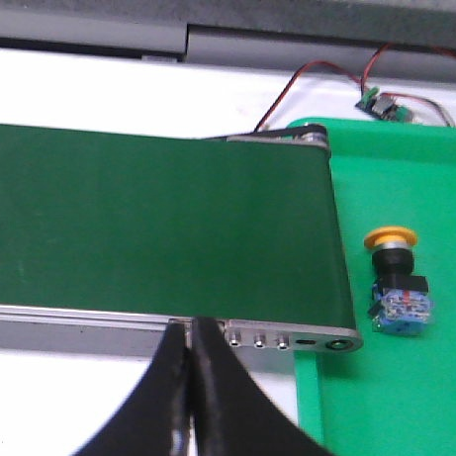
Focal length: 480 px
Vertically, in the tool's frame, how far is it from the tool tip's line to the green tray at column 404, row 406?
down by 153 mm
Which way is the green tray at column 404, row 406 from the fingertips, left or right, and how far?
right by 140 mm
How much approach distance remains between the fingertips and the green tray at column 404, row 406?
about 159 mm
